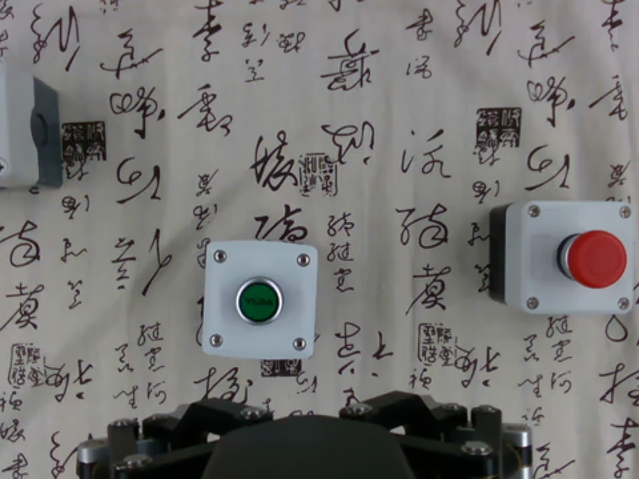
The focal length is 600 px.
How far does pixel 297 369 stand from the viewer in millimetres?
446

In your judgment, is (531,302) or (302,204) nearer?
(531,302)

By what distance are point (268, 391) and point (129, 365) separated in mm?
104

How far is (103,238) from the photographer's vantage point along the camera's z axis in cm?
44.1

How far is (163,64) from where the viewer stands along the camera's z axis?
0.442 m

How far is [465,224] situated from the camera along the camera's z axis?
450 mm

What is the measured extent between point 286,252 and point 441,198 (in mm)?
139

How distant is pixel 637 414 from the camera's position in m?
0.450

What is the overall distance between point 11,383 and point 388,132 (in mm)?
334

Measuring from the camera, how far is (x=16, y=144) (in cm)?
36.8

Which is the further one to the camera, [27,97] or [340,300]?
[340,300]

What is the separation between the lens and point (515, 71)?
0.449 metres

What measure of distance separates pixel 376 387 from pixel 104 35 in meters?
0.327

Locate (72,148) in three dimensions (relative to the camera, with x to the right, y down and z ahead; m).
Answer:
(-0.181, -0.067, 0.441)

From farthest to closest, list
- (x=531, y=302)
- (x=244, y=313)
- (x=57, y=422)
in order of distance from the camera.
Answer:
(x=57, y=422)
(x=531, y=302)
(x=244, y=313)

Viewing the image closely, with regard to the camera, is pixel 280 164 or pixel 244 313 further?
pixel 280 164

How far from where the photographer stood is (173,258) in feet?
1.451

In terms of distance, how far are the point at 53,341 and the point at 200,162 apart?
17.0 centimetres

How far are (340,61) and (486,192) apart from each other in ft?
0.477

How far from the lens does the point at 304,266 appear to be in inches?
14.81

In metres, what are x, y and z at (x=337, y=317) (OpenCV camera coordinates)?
(0.013, 0.058, 0.448)

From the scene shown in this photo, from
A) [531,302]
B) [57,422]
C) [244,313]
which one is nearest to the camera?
[244,313]

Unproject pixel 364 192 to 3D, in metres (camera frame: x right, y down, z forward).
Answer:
(0.033, -0.035, 0.447)
